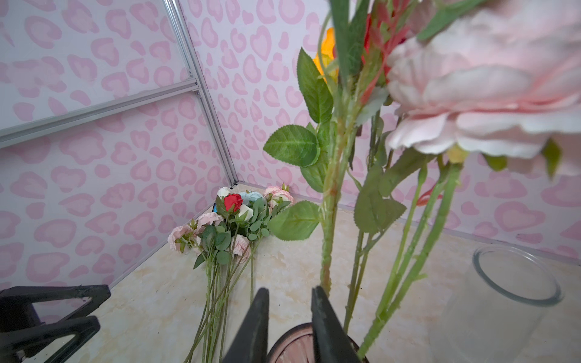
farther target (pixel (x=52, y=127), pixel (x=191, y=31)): pixel (x=191, y=31)
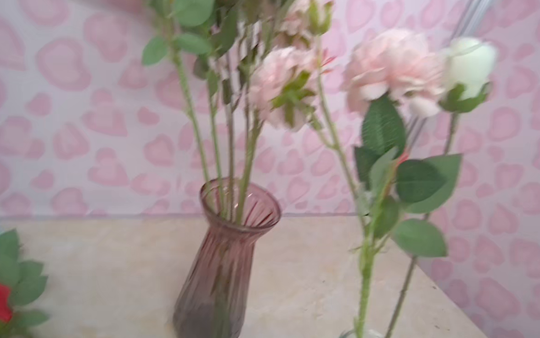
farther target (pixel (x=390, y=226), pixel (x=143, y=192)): pixel (x=143, y=192)
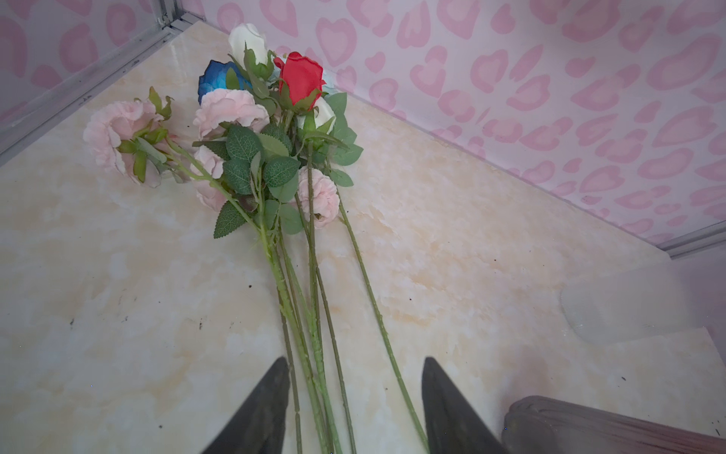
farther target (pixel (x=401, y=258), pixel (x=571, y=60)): pixel (x=571, y=60)
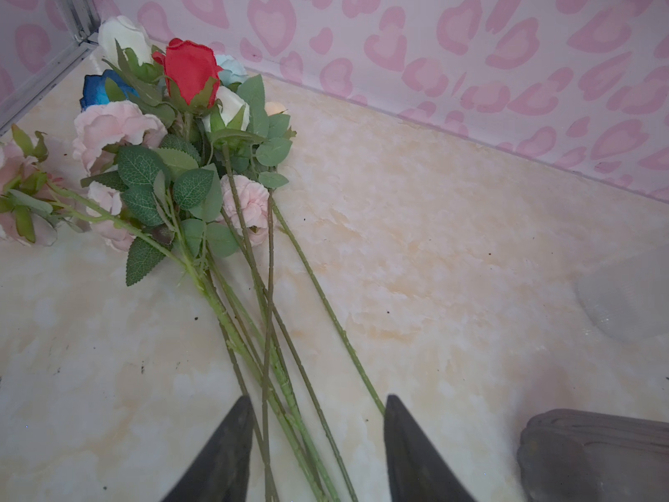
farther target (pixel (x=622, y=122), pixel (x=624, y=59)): pixel (x=622, y=122)
